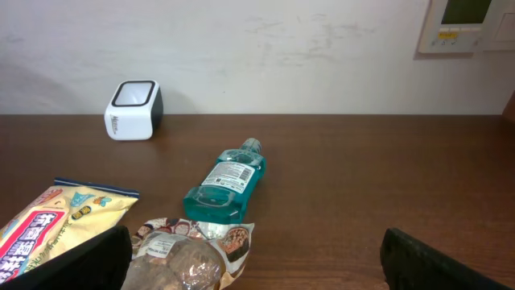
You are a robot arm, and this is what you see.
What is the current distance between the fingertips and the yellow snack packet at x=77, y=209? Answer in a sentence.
Right now, the yellow snack packet at x=77, y=209 is 0.290 m from the gripper tips.
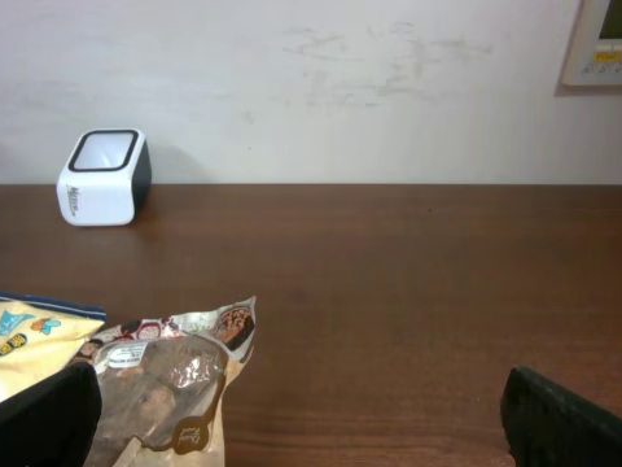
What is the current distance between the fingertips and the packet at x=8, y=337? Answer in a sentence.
Right now, the packet at x=8, y=337 is 0.291 m from the gripper tips.
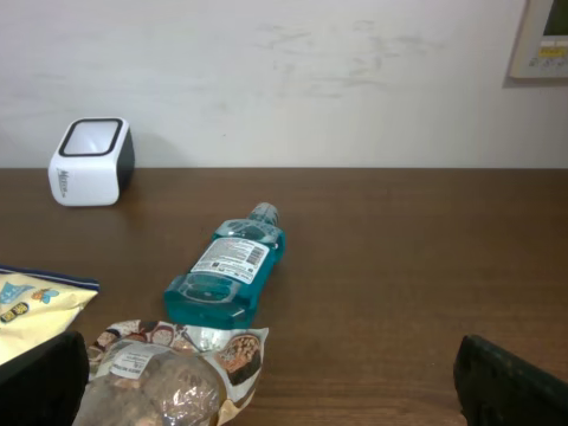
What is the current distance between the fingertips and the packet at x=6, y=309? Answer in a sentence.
Right now, the packet at x=6, y=309 is 0.286 m from the gripper tips.
